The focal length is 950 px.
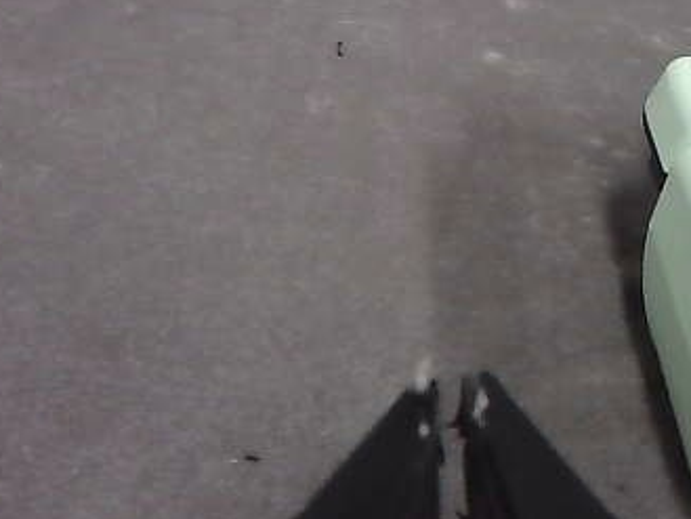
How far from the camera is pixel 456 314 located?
1.030 ft

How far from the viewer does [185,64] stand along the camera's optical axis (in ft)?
1.417

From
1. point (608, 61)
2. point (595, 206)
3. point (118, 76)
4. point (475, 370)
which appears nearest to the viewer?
point (475, 370)

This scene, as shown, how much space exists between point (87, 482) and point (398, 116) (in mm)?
212

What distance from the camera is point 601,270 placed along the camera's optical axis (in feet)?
1.103

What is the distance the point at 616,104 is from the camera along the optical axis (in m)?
0.434

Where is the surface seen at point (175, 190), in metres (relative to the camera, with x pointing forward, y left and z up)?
(0.356, 0.062, 0.026)

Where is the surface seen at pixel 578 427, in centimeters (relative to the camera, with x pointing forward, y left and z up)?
(27.8, -6.8, -4.9)

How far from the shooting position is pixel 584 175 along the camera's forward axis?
38.3cm

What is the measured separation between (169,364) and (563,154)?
192mm

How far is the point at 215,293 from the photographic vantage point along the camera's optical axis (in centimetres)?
31.5

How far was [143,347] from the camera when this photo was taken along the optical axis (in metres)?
0.295

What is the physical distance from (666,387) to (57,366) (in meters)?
0.181

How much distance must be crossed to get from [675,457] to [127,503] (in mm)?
149

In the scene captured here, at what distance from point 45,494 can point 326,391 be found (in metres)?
0.077

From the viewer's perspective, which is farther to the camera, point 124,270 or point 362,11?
point 362,11

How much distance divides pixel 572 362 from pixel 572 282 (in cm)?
3.9

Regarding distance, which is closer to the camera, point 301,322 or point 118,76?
point 301,322

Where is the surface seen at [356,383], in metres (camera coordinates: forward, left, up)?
(0.288, -0.003, -0.036)

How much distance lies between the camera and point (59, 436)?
0.268 metres

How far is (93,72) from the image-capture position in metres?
0.419

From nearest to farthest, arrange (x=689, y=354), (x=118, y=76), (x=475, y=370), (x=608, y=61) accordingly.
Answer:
(x=689, y=354)
(x=475, y=370)
(x=118, y=76)
(x=608, y=61)

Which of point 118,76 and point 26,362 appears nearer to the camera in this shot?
point 26,362
